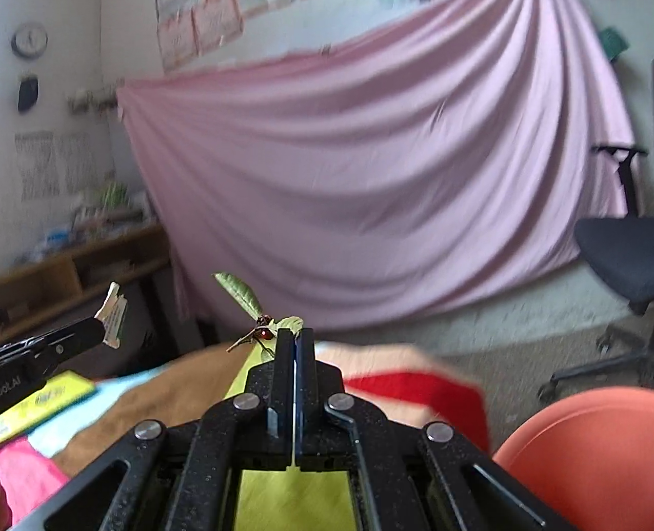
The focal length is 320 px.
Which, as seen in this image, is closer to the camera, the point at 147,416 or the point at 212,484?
the point at 212,484

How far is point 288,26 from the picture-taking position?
36.08 inches

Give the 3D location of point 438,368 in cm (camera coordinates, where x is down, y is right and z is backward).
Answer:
(11.0, 12.2, -31.2)

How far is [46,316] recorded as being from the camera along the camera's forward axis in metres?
0.586

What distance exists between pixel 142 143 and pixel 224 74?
1.425 feet

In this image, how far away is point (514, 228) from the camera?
0.884 metres

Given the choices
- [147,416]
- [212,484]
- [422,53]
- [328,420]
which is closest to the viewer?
[212,484]

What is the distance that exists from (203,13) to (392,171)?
1053 millimetres

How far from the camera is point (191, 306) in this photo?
1.178m

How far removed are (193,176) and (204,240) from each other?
0.245 metres

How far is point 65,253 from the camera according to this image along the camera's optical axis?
2.180 ft

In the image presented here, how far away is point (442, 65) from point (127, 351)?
5.687ft

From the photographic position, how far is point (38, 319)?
1.833 ft

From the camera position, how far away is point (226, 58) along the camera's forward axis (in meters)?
0.996

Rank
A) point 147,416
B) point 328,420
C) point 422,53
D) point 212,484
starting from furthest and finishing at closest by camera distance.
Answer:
1. point 422,53
2. point 147,416
3. point 328,420
4. point 212,484

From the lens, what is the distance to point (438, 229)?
96.9cm

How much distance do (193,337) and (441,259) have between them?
3.759 feet

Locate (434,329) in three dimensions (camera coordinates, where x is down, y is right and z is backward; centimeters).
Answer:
(23.9, 40.7, -112.7)

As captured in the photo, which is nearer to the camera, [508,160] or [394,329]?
[508,160]

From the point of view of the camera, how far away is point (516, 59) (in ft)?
2.446

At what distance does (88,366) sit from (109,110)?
1.240m

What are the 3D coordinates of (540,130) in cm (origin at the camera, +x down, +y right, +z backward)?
(-42.7, 71.3, -78.8)

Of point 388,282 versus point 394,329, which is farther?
point 394,329
